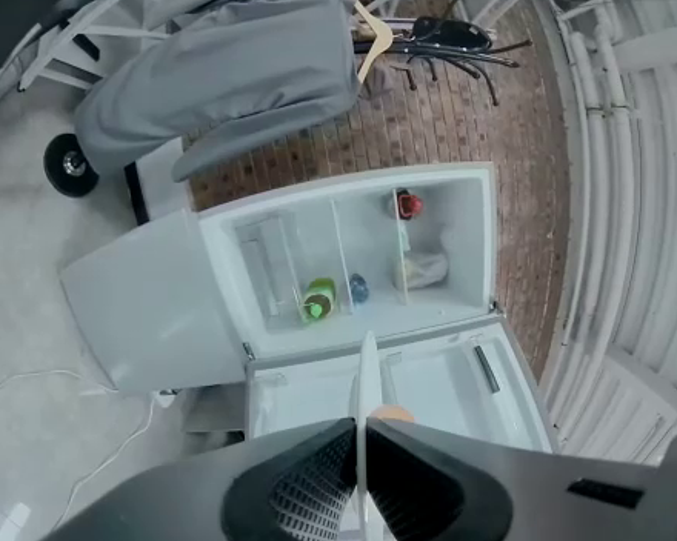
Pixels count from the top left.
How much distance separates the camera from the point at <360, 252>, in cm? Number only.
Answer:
105.3
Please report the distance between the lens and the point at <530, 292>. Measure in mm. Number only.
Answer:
1221
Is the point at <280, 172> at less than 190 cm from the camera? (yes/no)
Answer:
yes
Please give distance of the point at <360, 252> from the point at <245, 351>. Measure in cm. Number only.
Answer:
63.8
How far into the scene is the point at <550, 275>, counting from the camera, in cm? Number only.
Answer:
119.6
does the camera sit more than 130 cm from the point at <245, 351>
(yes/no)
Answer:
no
